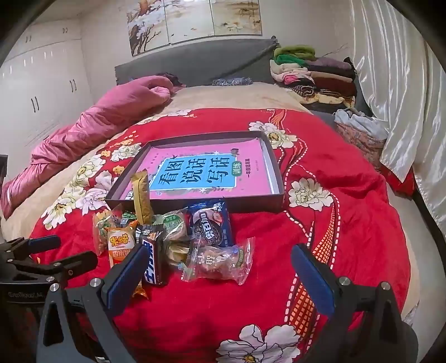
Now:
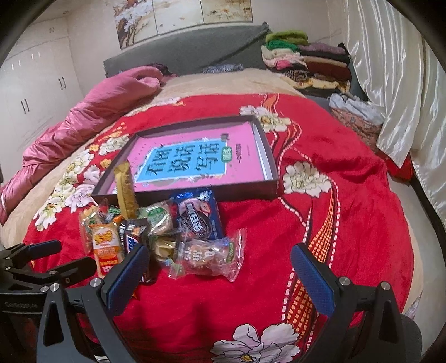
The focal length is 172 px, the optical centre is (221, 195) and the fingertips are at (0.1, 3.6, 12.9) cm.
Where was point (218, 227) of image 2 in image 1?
[229, 236]
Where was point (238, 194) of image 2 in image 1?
[247, 206]
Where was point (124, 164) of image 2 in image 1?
[141, 173]
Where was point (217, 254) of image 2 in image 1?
[229, 259]
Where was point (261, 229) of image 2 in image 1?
[267, 238]
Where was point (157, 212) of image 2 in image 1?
[172, 219]
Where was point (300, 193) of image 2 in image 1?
[303, 207]
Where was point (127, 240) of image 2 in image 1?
[142, 244]
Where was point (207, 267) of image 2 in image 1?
[218, 271]
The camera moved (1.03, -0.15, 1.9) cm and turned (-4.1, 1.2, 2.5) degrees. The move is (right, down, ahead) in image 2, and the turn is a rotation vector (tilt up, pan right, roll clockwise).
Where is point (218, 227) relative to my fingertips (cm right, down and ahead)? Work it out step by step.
Match in image 1: (229, 236)
Lens distortion: small
Without the rotation = (229, 236) rotated by (4.1, -1.2, -2.5) degrees = (227, 223)
Shift in x = 227 - 218 = 9 px, too small to triangulate
Depth by eye ~ 19.1 cm
Right of the camera ~ -0.3 cm
Down from the camera ~ 3.7 cm
Offset = (right, down, depth) - fingertips = (-0.3, 3.7, 19.1) - (0.1, 3.6, 12.9) = (-0.4, 0.1, 6.2) cm
Between the fingers? no
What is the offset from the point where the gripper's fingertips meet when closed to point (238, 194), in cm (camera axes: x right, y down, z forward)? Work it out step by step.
Match in image 1: (247, 206)
Lens distortion: small
Without the rotation = (247, 206) rotated by (4.1, -1.2, -2.5) degrees = (243, 193)
Shift in x = 243 - 238 = 5 px, too small to triangulate
Depth by eye ~ 21.8 cm
Right of the camera = (x - centre x) * depth / focal length = (238 - 221) * 21.8 / 172 = 2.2 cm
Down from the camera = (y - centre y) * depth / focal length = (194 - 195) * 21.8 / 172 = -0.1 cm
Offset = (right, down, depth) - fingertips = (2.2, -0.1, 21.8) - (0.1, 3.6, 12.9) = (2.1, -3.7, 8.9) cm
Between the fingers? no
